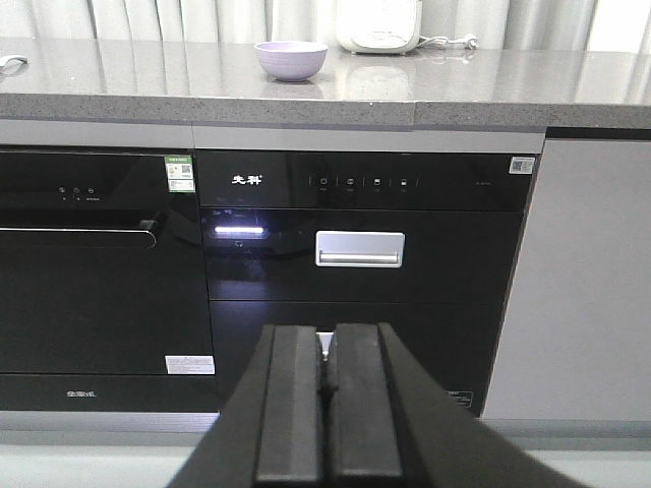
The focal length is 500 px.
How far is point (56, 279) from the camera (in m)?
0.95
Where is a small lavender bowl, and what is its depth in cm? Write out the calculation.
Position in the image: (288, 60)
Edge pixels: (258, 61), (323, 61)
Apparent span = 323 - 258 = 65 px
Physical span ~ 11.6 cm
Depth = focal length * physical span / apparent span = 500 * 11.6 / 65 = 89.2 cm
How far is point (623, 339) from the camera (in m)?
1.05
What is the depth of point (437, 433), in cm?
7.2
